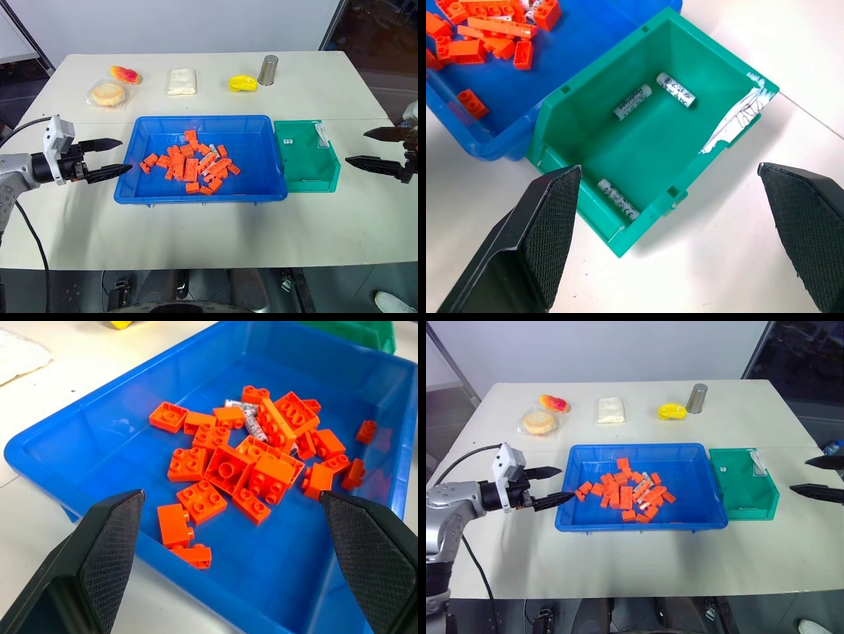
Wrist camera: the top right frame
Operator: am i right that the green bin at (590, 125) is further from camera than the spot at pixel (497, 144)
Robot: yes
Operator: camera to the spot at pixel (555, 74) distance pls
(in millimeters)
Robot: 279 millimeters
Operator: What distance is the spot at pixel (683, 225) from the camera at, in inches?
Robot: 9.2 inches
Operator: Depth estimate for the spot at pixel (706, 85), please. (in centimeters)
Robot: 24.3 centimeters
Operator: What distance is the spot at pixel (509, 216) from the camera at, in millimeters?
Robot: 64 millimeters
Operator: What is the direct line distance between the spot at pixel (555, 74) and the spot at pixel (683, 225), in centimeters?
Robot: 20.6 centimeters
